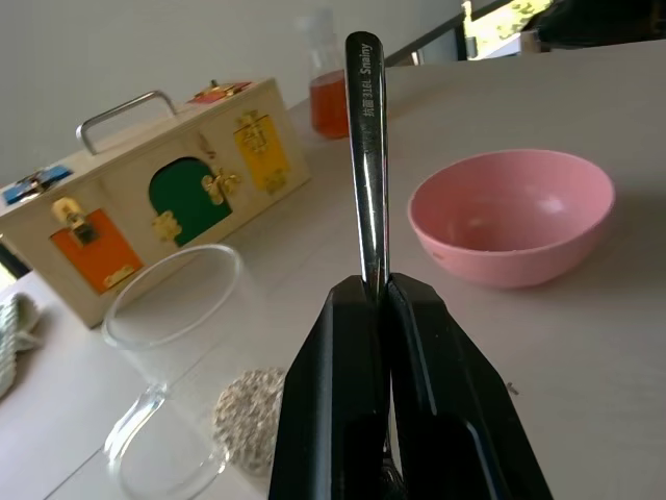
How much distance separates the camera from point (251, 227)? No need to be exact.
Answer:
Around 46 cm.
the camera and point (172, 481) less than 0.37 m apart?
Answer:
Yes.
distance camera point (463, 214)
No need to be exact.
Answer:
Around 34 cm.
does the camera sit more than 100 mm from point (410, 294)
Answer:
No.
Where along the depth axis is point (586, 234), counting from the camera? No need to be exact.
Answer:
Around 23 cm.
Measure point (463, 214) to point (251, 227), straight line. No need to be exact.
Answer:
Around 23 cm.
